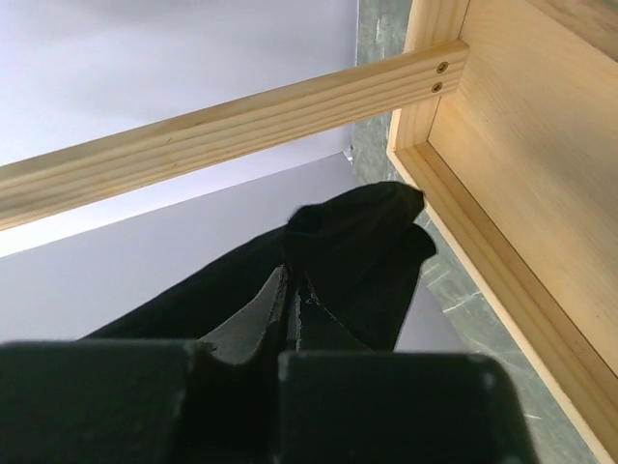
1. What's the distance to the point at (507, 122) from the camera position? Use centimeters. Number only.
32.1
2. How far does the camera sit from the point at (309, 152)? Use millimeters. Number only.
763
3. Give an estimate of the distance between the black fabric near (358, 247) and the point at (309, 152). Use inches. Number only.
24.2
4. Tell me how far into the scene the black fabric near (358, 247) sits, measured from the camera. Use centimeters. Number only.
17.3
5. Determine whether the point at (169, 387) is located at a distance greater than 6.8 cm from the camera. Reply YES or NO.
NO
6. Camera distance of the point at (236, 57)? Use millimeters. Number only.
570
